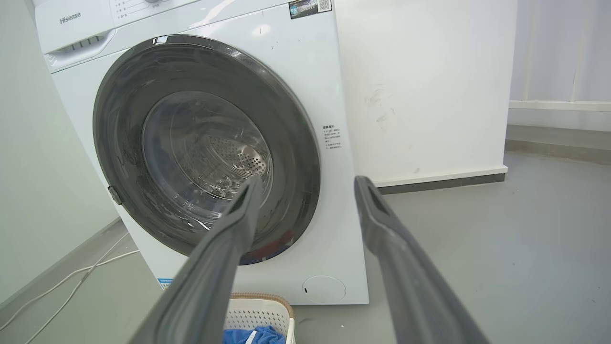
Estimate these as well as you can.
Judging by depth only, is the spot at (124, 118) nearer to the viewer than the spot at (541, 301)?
yep
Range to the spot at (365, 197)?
about 9.4 centimeters
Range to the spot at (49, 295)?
about 91.5 centimeters
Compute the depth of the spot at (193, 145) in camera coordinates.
about 54.4 centimeters
